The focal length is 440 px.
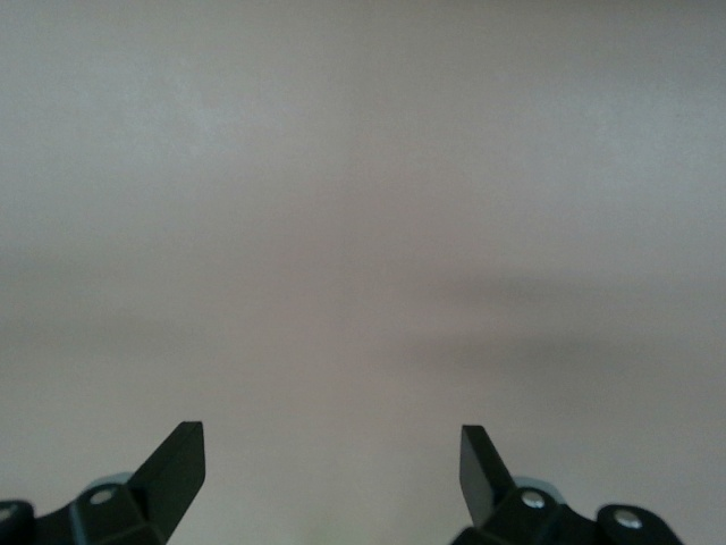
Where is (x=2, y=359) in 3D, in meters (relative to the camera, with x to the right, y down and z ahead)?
(-0.467, 0.109, 0.559)

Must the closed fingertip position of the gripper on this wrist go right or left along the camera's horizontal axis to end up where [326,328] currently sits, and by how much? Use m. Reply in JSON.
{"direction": "left", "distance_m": 0.039}

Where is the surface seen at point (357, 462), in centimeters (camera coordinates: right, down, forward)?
(-1.1, 25.6, 59.4)

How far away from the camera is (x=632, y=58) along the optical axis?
1.606 ft

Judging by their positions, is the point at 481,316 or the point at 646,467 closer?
the point at 481,316

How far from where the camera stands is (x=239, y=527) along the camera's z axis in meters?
0.62

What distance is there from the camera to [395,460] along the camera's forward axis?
59.3cm

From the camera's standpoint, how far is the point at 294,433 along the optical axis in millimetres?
585

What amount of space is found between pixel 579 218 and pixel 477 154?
14.6 centimetres

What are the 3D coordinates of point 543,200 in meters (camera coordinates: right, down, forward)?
(0.213, -0.088, 0.523)

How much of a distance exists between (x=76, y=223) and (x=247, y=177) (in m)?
0.22

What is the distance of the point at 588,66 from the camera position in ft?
1.61

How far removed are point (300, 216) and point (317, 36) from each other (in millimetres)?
202

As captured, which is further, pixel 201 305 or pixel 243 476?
pixel 243 476

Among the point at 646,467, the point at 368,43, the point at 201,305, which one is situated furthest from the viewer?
the point at 646,467

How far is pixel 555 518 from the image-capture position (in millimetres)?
99

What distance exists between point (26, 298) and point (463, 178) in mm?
559

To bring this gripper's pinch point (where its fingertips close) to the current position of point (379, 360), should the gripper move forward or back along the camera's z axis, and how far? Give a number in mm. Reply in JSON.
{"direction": "forward", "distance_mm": 400}

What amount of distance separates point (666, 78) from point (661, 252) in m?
0.20

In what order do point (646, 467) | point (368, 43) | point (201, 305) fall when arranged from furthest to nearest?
point (646, 467) → point (201, 305) → point (368, 43)

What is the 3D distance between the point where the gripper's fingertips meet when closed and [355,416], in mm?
435

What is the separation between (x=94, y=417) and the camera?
57.7 centimetres

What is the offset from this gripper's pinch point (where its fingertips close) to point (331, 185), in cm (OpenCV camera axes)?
(-3.0, -16.5, 35.7)

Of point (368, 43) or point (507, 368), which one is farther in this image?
point (507, 368)

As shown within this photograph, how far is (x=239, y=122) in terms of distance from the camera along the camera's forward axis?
50.7 cm

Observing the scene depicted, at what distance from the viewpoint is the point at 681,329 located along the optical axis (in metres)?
0.55

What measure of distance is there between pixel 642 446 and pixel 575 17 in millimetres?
545
